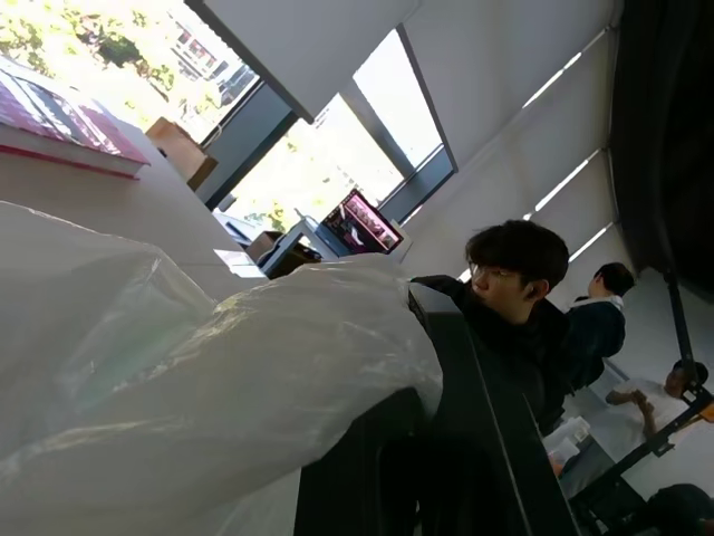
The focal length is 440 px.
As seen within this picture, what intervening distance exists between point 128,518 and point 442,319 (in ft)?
0.20

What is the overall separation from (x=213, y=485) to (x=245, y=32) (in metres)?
1.31

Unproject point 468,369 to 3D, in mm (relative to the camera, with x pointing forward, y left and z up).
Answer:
(68, -17, -15)

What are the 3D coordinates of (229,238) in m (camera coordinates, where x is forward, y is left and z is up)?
(0.785, 0.234, 0.058)

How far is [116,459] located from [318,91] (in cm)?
154.6

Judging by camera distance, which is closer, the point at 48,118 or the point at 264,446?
the point at 264,446

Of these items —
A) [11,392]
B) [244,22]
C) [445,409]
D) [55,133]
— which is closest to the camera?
[445,409]

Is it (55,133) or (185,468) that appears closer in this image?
(185,468)

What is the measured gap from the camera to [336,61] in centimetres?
142.6

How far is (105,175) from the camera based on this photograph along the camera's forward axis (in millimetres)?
588

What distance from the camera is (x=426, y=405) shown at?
65 mm

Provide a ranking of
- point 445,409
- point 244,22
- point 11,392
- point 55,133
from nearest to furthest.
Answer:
point 445,409, point 11,392, point 55,133, point 244,22

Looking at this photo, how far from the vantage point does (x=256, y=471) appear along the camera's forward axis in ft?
0.23

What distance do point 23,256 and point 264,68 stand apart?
1.30m

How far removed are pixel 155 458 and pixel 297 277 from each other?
0.04 metres

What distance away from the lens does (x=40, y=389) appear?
11.8 cm

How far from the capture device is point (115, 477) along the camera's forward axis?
2.78 inches

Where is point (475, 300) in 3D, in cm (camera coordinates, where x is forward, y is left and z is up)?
(101.5, -26.9, -7.0)

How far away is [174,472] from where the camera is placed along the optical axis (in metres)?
0.07

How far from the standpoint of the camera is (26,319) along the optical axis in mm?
126

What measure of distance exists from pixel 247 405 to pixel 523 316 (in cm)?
102.8

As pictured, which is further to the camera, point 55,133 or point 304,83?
point 304,83

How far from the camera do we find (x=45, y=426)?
4.30 inches
